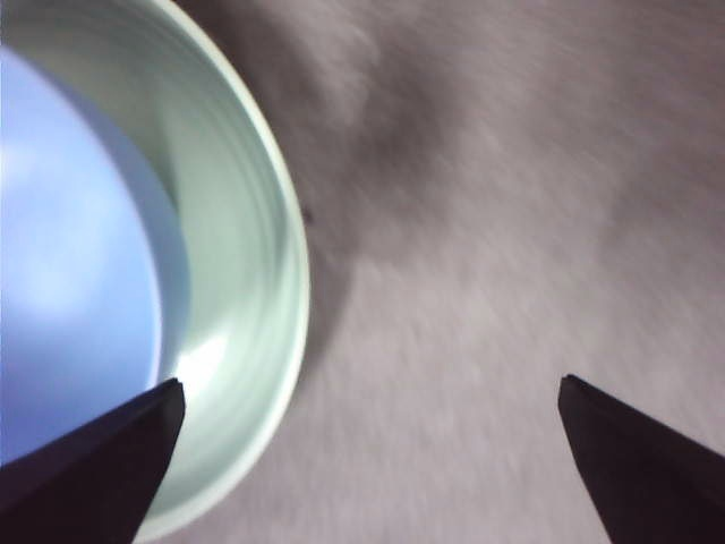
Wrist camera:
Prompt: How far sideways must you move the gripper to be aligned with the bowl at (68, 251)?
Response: 11.1 centimetres to the left, more or less.

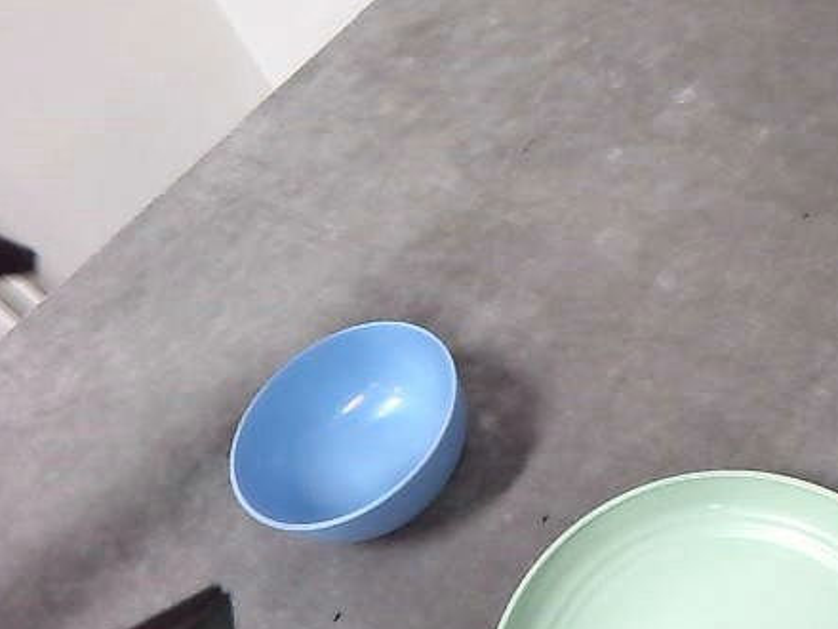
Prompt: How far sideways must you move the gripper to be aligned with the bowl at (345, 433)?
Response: 12.2 centimetres to the left, more or less.

